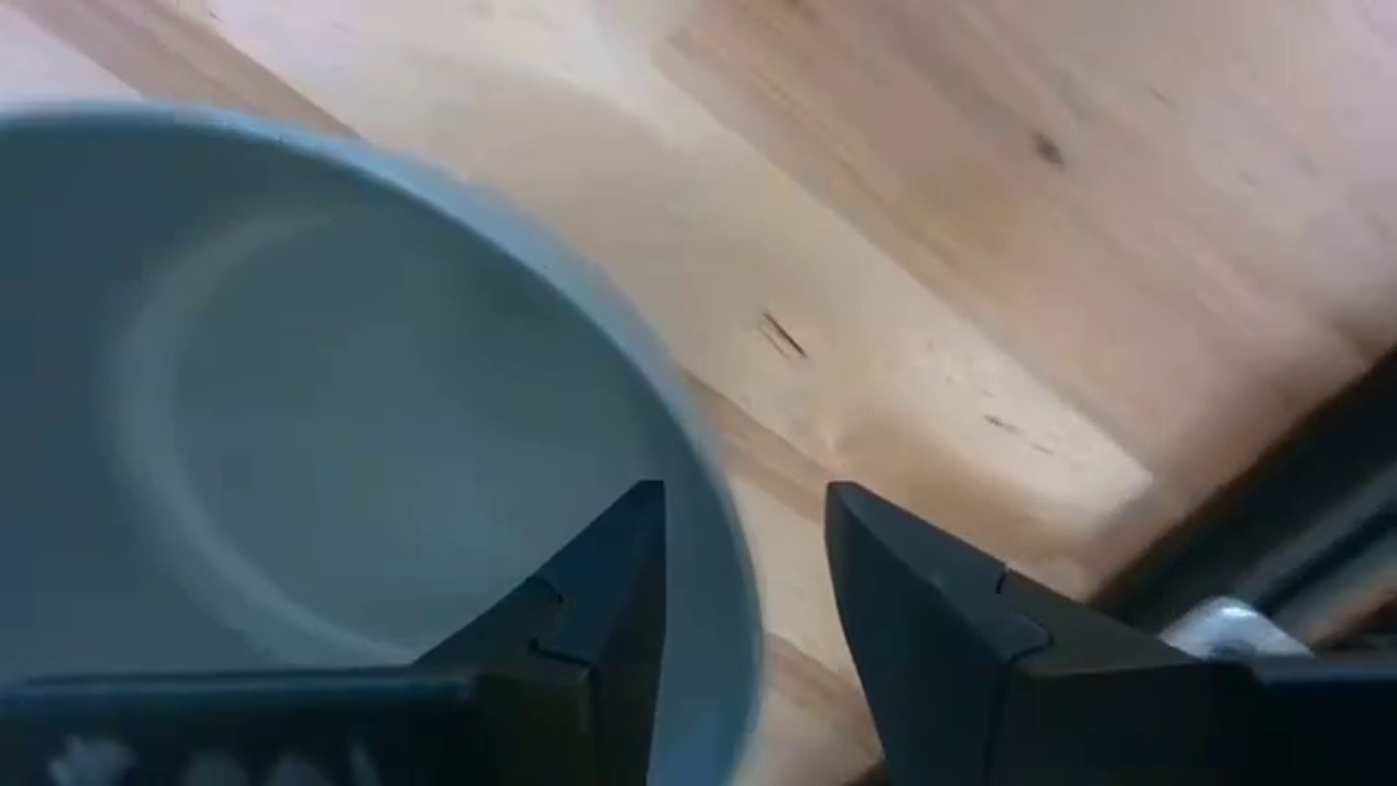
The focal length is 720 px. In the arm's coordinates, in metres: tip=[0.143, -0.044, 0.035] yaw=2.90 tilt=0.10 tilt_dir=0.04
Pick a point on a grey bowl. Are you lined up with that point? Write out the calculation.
Grey bowl: at (341, 391)
Spot straight below the gripper: (766, 397)
Error right in the picture ≈ -0.092 m
Error up in the picture ≈ 0.000 m
Picture right, in the arm's axes = (cos(yaw), sin(yaw)) = (cos(2.90), sin(2.90)) = (-0.971, 0.239)
Picture up, in the arm's axes = (-sin(yaw), cos(yaw)) = (-0.239, -0.971)
Move = error right × picture right + error up × picture up = -0.092 × (-0.971, 0.239) + 0.000 × (-0.239, -0.971) = (0.089, -0.022) m
Goal = tip + move = (0.143, -0.044) + (0.089, -0.022) = (0.232, -0.066) m
Length of the move = √(0.089² + (-0.022)²) = 0.092 m
Lined up (within 0.02 m)? 0.092 ≥ 0.02, so no
